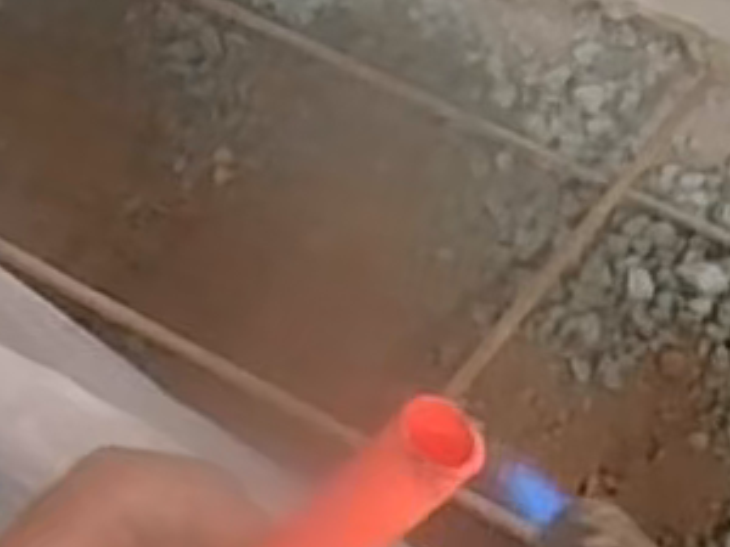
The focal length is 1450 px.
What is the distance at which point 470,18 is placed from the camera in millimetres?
1211

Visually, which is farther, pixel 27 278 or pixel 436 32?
pixel 436 32

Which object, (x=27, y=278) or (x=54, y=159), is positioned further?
(x=54, y=159)

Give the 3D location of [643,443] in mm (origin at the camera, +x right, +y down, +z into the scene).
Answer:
(176, 108, 949)

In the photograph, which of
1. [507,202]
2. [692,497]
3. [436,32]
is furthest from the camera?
[436,32]

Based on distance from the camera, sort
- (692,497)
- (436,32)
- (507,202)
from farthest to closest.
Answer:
(436,32), (507,202), (692,497)

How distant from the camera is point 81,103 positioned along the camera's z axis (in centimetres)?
112.9

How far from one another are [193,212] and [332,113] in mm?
132

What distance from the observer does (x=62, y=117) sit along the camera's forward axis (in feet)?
3.680

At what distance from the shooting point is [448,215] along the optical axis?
3.400 feet

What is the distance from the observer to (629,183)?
105.5 cm

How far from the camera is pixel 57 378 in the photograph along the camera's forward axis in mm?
837

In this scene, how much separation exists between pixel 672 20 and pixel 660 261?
0.837ft

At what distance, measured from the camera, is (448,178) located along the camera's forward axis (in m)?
1.051

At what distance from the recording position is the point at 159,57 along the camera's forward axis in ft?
3.690

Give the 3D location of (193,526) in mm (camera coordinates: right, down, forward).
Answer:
(-43, 63, 362)

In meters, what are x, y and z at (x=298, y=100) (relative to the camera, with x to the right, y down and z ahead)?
(-0.051, -0.131, 1.099)

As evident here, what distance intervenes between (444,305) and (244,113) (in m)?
0.229

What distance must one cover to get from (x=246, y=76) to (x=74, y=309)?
0.869 feet

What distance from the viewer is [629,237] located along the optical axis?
1.008 metres

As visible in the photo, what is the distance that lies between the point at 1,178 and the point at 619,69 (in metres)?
0.497

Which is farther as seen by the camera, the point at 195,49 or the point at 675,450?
the point at 195,49

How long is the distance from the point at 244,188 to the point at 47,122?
179mm
